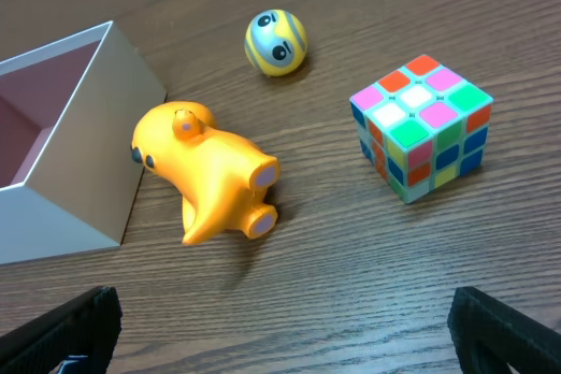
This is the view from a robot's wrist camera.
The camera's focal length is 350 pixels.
If the colour cube near (x=422, y=110) were pushed directly away from the round yellow toy near (x=276, y=45), would it move to the right or left in the image? -> right
If you spun the picture half a turn, which of the round yellow toy near (x=276, y=45) or the orange toy near (x=214, y=164) would sit higher in the frame? -> the orange toy
If the gripper ignored the item closer to the image's top edge, which of the colour cube near (x=422, y=110) or the round yellow toy near (x=276, y=45) would it pick? -> the colour cube
Looking from the camera, where would a wedge on the round yellow toy near (x=276, y=45) stop it from drifting sideways into the colour cube near (x=422, y=110), left or right? -> right
